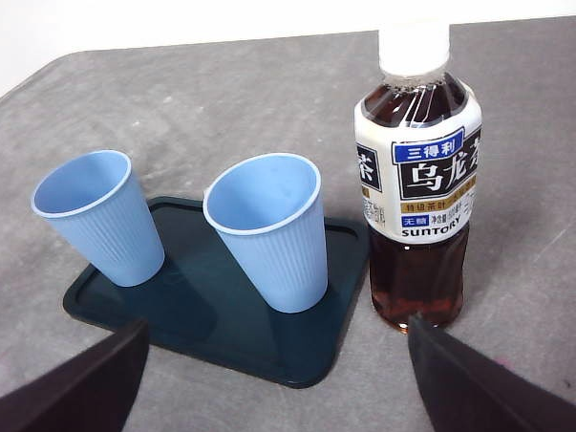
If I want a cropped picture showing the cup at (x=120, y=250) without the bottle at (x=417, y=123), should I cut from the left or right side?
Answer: Right
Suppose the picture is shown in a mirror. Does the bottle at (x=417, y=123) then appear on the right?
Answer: No
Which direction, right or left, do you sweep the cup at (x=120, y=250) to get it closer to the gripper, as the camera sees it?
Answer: Right
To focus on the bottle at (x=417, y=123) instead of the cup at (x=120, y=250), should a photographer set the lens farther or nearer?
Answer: Nearer
